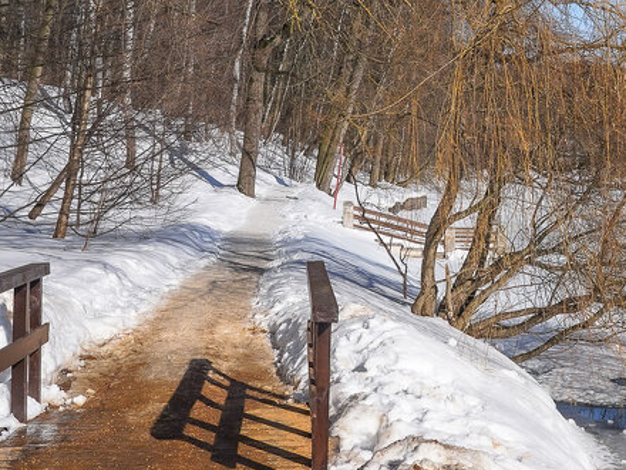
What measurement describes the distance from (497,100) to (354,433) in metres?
3.50

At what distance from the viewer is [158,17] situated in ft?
45.5

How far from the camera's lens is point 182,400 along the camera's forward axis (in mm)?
7615

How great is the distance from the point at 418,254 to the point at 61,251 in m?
6.01

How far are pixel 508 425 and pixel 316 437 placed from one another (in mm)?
1619

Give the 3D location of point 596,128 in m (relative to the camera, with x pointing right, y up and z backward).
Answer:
(2.41, 0.90, -8.44)

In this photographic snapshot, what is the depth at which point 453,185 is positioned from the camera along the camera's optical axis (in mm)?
9420

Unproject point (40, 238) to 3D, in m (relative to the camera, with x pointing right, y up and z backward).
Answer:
(-3.84, -0.01, -15.83)

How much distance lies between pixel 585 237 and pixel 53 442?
16.4 ft

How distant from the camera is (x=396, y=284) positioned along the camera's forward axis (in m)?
18.0

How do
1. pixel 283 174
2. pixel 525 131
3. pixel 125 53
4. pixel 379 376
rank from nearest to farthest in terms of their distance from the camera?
pixel 379 376
pixel 525 131
pixel 125 53
pixel 283 174

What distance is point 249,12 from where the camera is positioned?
27269 millimetres

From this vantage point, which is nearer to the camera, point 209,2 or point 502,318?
point 502,318

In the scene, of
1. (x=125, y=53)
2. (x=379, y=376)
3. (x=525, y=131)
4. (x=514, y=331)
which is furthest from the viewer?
(x=125, y=53)

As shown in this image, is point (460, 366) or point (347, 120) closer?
point (460, 366)

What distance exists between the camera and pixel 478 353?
30.9 feet

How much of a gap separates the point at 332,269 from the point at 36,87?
486 cm

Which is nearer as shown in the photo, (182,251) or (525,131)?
(525,131)

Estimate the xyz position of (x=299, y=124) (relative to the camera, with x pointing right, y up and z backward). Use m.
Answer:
(-0.38, 3.74, -35.07)

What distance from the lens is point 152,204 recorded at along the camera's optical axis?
16.0 m

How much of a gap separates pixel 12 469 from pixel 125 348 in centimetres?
350

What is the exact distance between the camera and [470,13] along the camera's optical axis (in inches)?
338

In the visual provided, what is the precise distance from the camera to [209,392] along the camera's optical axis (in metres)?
7.92
